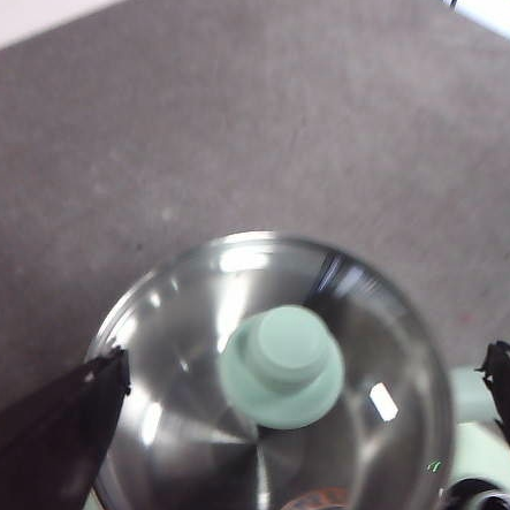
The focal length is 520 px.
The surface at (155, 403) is 12.4 centimetres above the table.
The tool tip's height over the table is 24.6 centimetres.
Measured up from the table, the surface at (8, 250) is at 0.0 centimetres.
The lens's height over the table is 36.0 centimetres.
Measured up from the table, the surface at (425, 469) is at 13.8 centimetres.
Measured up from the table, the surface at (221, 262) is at 14.4 centimetres.
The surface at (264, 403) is 16.4 centimetres above the table.
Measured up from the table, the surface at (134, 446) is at 12.7 centimetres.
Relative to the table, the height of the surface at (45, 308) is 0.0 centimetres.
